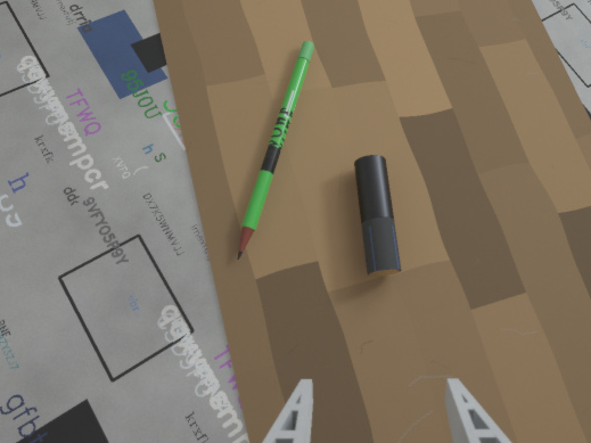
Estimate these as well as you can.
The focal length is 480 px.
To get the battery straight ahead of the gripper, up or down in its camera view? up
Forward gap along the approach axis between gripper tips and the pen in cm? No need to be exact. 13 centimeters
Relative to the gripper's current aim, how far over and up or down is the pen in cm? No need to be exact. 5 centimeters to the left, 5 centimeters up
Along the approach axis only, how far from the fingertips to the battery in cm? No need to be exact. 11 centimeters
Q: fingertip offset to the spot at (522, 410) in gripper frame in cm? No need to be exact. 8 centimeters to the right, 7 centimeters down, 7 centimeters forward
